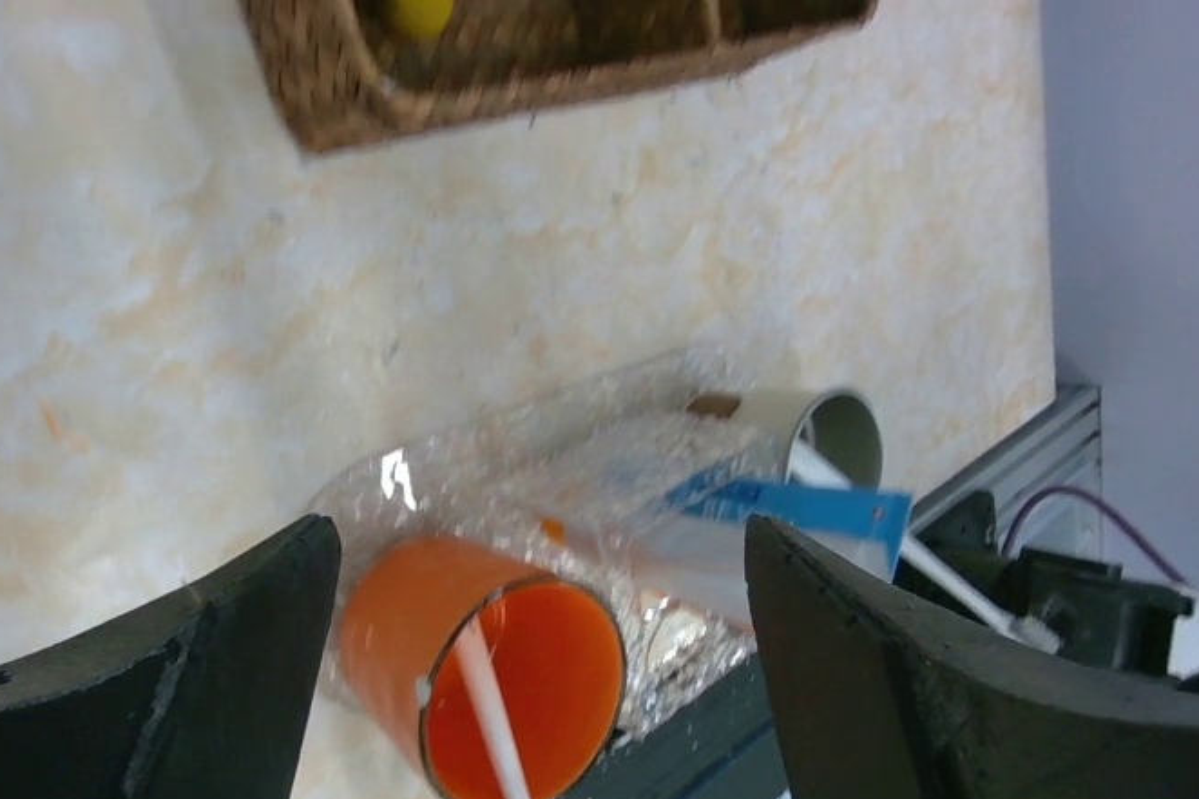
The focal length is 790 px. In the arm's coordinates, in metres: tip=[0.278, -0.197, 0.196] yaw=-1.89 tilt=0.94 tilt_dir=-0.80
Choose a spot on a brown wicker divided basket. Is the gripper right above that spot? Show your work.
Brown wicker divided basket: at (527, 55)
Going straight down, the gripper lands at: (284, 457)
Error right in the picture ~ 0.107 m
Error up in the picture ~ 0.173 m
Picture right, in the arm's axes = (cos(yaw), sin(yaw)) = (cos(-1.89), sin(-1.89)) = (-0.314, -0.949)
Picture up, in the arm's axes = (-sin(yaw), cos(yaw)) = (0.949, -0.314)
Move = error right * picture right + error up * picture up = 0.107 * (-0.314, -0.949) + 0.173 * (0.949, -0.314) = (0.131, -0.156) m
Target = tip + move = (0.278, -0.197) + (0.131, -0.156) = (0.409, -0.353) m
Distance to move = sqrt(0.131**2 + (-0.156)**2) = 0.204 m
Lined up (within 0.02 m)? 0.204 >= 0.02, so no
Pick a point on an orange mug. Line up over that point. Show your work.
Orange mug: at (442, 580)
Going straight down, the gripper lands at: (284, 457)
Error right in the picture ~ 0.041 m
Error up in the picture ~ -0.041 m
Picture right, in the arm's axes = (cos(yaw), sin(yaw)) = (cos(-1.89), sin(-1.89)) = (-0.314, -0.949)
Picture up, in the arm's axes = (-sin(yaw), cos(yaw)) = (0.949, -0.314)
Move = error right * picture right + error up * picture up = 0.041 * (-0.314, -0.949) + (-0.041) * (0.949, -0.314) = (-0.052, -0.026) m
Target = tip + move = (0.278, -0.197) + (-0.052, -0.026) = (0.226, -0.223) m
Distance to move = sqrt((-0.052)**2 + (-0.026)**2) = 0.058 m
Lined up before the move (within 0.02 m)? 0.058 >= 0.02, so no
